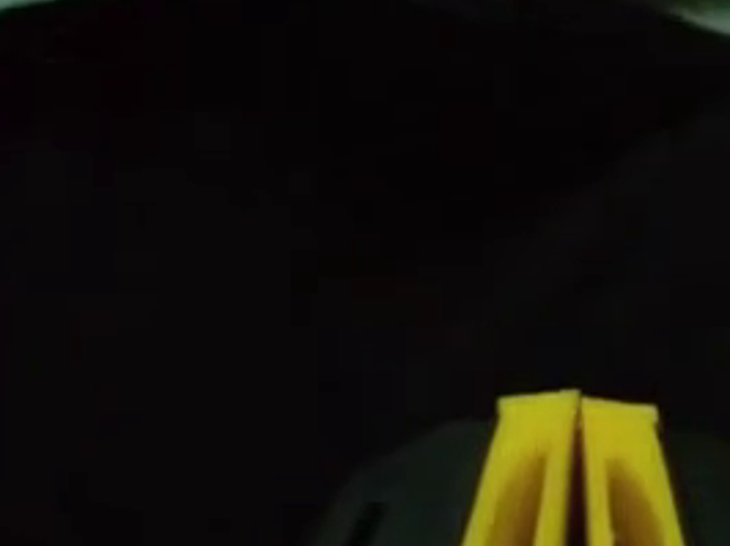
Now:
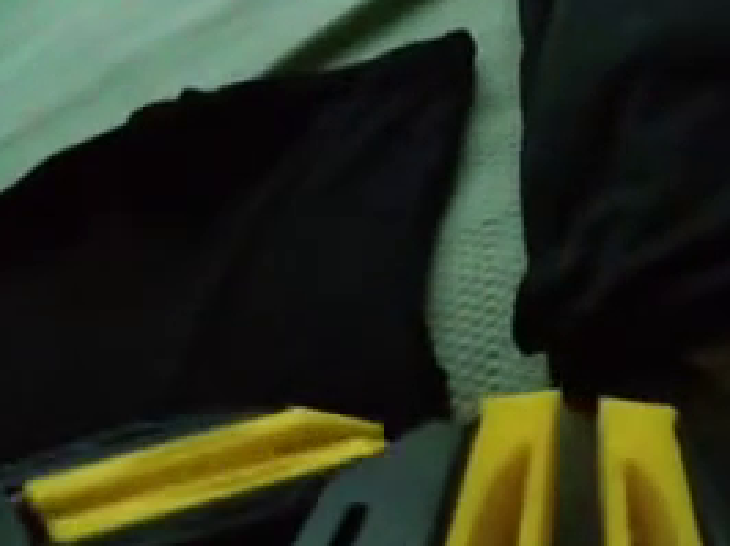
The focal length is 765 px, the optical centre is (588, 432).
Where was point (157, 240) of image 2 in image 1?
[343, 208]
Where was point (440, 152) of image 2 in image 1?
out of view
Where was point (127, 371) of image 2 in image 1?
[246, 465]
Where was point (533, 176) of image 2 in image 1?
out of view
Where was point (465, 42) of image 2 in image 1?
out of view
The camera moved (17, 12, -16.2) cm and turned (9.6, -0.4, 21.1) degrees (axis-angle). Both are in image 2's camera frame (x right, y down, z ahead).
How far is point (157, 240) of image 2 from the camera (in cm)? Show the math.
In image 1: (343, 208)
Lens distortion: too large to triangulate
Depth by eye ≈ 42.8 cm
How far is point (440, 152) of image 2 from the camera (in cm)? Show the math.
In image 1: out of view, so can't triangulate
Depth by eye ≈ 38.2 cm
